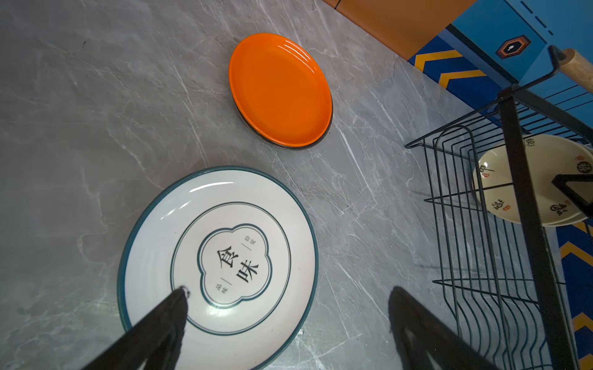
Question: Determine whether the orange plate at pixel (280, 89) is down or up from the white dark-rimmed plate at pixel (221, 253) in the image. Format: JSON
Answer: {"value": "up"}

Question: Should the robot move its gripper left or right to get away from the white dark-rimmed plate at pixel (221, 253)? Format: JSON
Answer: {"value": "right"}

